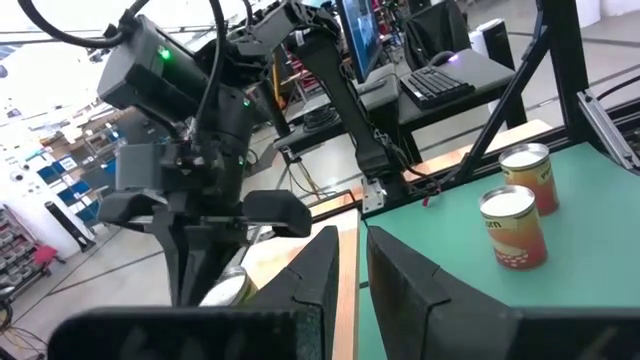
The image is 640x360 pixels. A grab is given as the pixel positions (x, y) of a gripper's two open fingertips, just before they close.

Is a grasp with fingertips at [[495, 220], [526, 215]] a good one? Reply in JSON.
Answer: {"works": false, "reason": "too_narrow"}

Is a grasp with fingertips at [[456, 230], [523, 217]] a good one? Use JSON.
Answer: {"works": false, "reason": "finger_hits_object"}

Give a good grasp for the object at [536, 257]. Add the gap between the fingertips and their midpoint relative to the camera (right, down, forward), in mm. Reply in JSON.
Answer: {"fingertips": [[476, 224], [547, 211]], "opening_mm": 88, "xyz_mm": [257, 48, 441]}

